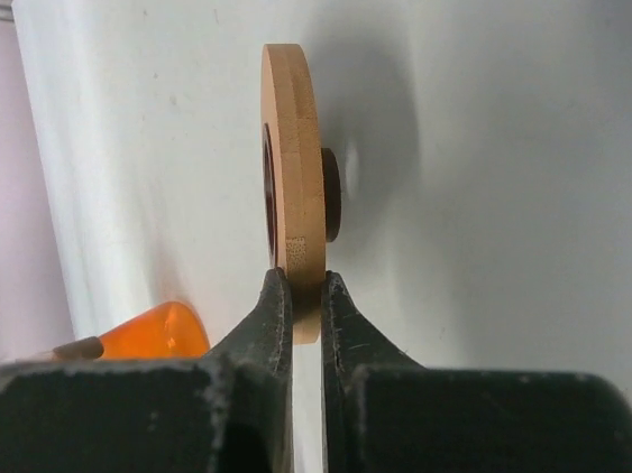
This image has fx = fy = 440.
### the depth at the point at (x=496, y=1)?
Options: 14.6 cm | 9.5 cm
14.6 cm

### the depth at the point at (x=240, y=92)?
Options: 49.4 cm | 26.6 cm | 14.4 cm
26.6 cm

### the depth at the point at (x=470, y=325)?
Options: 34.9 cm | 17.6 cm
17.6 cm

### the depth at the point at (x=60, y=240)?
Options: 73.7 cm | 41.9 cm
73.7 cm

### the depth at the point at (x=611, y=270)?
Options: 13.5 cm | 6.7 cm
13.5 cm

### the depth at the point at (x=473, y=138)?
Options: 31.2 cm | 60.6 cm | 16.1 cm | 8.3 cm
16.1 cm

